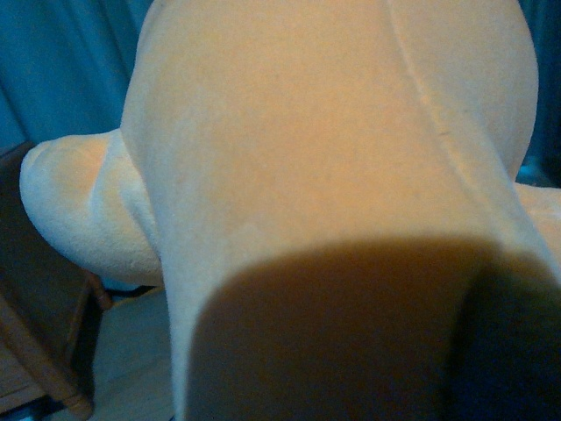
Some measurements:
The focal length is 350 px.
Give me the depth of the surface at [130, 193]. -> approx. 8.5 cm
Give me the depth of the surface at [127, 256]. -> approx. 9.4 cm
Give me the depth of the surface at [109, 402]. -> approx. 68.6 cm
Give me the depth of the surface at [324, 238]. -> approx. 5.1 cm
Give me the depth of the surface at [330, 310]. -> approx. 5.2 cm
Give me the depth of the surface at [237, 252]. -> approx. 5.4 cm
